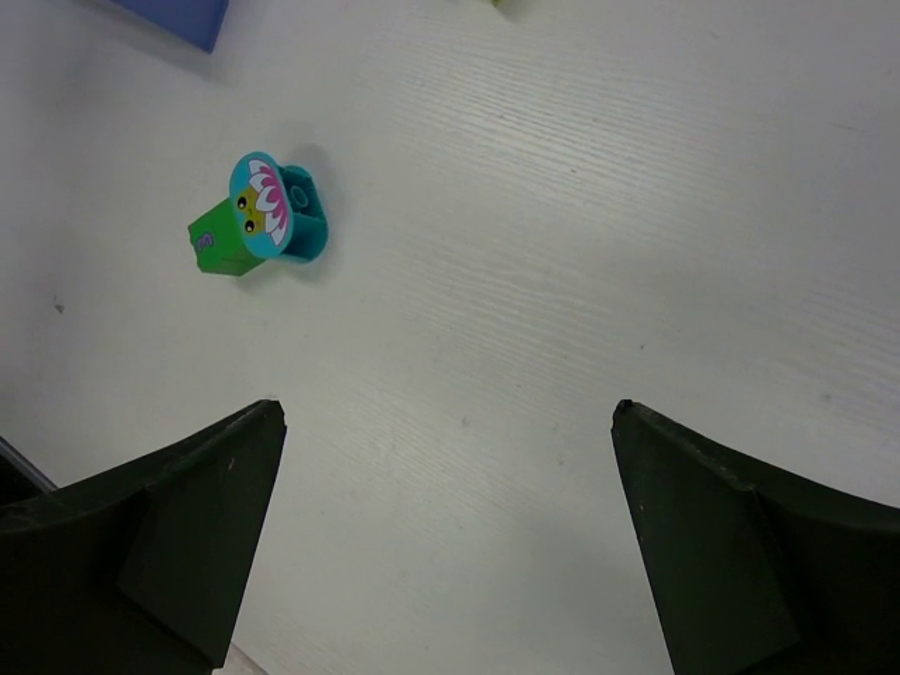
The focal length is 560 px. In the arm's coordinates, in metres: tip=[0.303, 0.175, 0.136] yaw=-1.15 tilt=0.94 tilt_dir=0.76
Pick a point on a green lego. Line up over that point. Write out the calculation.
Green lego: at (217, 242)
Going straight down, the gripper lands at: (563, 380)
Offset right in the image ≈ -0.196 m
Offset up in the image ≈ 0.079 m
Image right, in the arm's axes = (cos(yaw), sin(yaw)) = (cos(-1.15), sin(-1.15)) = (0.408, -0.913)
Image up, in the arm's axes = (-sin(yaw), cos(yaw)) = (0.913, 0.408)
Move = offset right × image right + offset up × image up = -0.196 × (0.408, -0.913) + 0.079 × (0.913, 0.408) = (-0.008, 0.211) m
Target = tip + move = (0.303, 0.175) + (-0.008, 0.211) = (0.295, 0.386) m
Length of the move = √((-0.008)² + 0.211²) = 0.211 m
Already lined up (within 0.02 m)? 0.211 ≥ 0.02, so no
